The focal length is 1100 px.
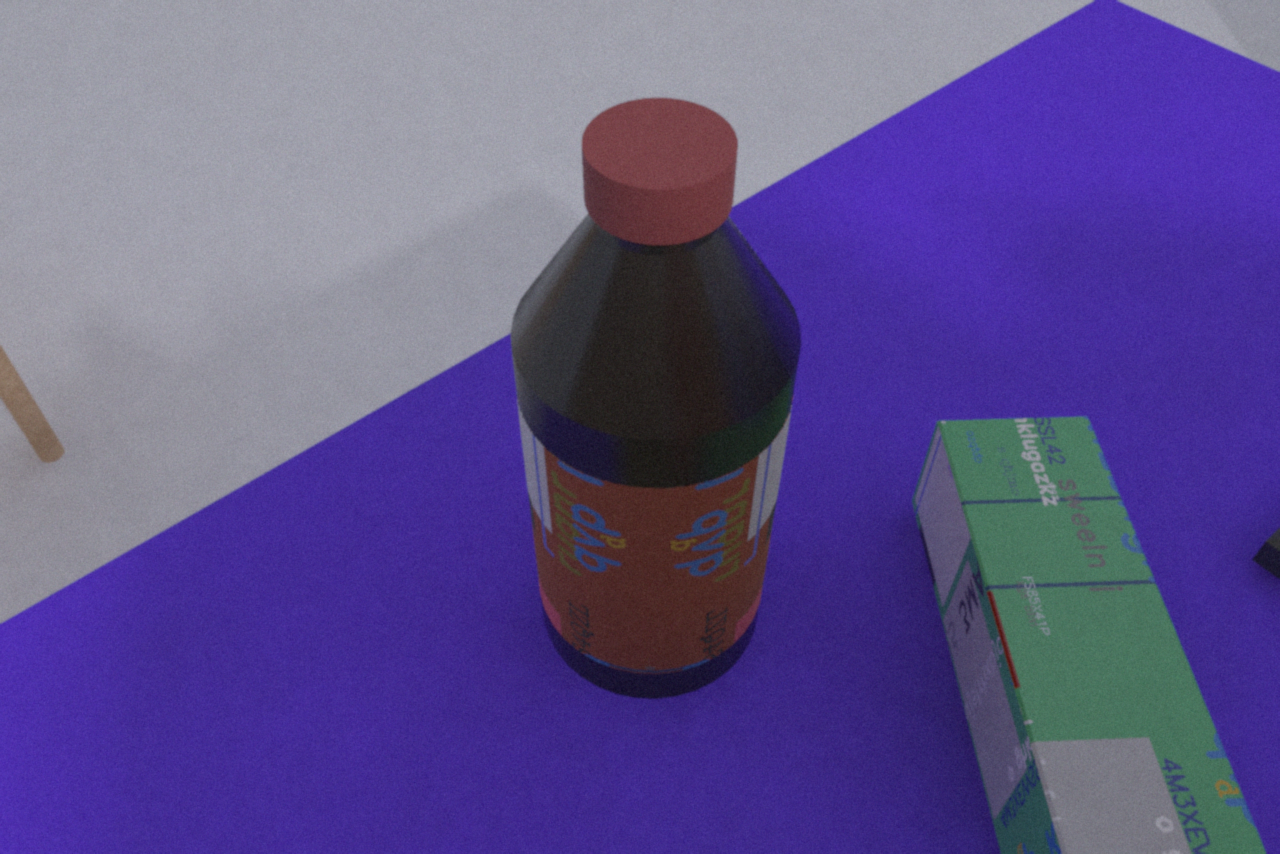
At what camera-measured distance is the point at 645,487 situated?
24.0 centimetres

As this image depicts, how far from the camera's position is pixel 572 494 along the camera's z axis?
0.251m

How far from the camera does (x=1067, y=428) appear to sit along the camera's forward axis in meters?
0.324

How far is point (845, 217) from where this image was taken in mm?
456

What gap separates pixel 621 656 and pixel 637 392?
0.100 metres

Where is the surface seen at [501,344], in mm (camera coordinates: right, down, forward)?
(-51, -30, 407)

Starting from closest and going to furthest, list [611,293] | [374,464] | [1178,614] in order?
1. [611,293]
2. [1178,614]
3. [374,464]

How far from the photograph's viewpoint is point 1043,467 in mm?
315

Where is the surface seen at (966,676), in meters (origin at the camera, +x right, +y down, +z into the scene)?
(0.091, 0.069, 0.307)

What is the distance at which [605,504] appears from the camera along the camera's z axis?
0.813 ft

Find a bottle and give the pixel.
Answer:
(654, 408)

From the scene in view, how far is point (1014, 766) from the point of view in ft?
0.891

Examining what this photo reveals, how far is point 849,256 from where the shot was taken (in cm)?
44.0

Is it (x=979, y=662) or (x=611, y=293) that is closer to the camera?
(x=611, y=293)

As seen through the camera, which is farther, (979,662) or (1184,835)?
(979,662)

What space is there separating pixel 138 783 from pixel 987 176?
392 mm

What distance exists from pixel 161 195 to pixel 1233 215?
1.510 metres

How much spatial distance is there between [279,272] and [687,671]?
1327 mm
